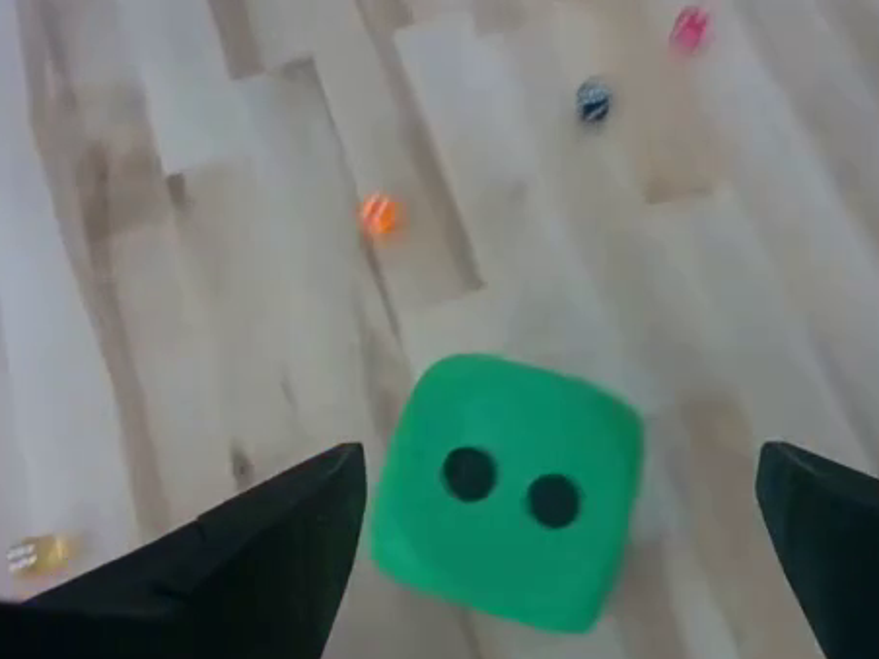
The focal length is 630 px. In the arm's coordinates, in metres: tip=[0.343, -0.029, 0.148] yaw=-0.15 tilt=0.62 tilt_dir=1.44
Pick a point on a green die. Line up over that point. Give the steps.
Green die: at (514, 455)
Spot straight below the gripper: (549, 494)
Gap right in the image: about -0.010 m
Gap up in the image: about 0.013 m
Image right, in the arm's axes = (cos(yaw), sin(yaw)) = (cos(-0.15), sin(-0.15)) = (0.989, -0.149)
Image up, in the arm's axes = (-sin(yaw), cos(yaw)) = (0.149, 0.989)
Move = gap right * image right + gap up * image up = -0.010 * (0.989, -0.149) + 0.013 * (0.149, 0.989) = (-0.008, 0.014) m
Target = tip + move = (0.343, -0.029) + (-0.008, 0.014) = (0.335, -0.015) m
Distance to move = sqrt((-0.008)^2 + 0.014^2) = 0.016 m
Lined up to begin with (within 0.02 m)? 0.016 < 0.02, so yes
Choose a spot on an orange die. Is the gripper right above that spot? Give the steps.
Orange die: at (380, 207)
Spot straight below the gripper: (549, 494)
Gap right in the image: about -0.075 m
Gap up in the image: about 0.139 m
Image right, in the arm's axes = (cos(yaw), sin(yaw)) = (cos(-0.15), sin(-0.15)) = (0.989, -0.149)
Image up, in the arm's axes = (-sin(yaw), cos(yaw)) = (0.149, 0.989)
Move = gap right * image right + gap up * image up = -0.075 * (0.989, -0.149) + 0.139 * (0.149, 0.989) = (-0.053, 0.149) m
Target = tip + move = (0.343, -0.029) + (-0.053, 0.149) = (0.290, 0.120) m
Distance to move = sqrt((-0.053)^2 + 0.149^2) = 0.158 m
Lined up (within 0.02 m)? 0.158 >= 0.02, so no
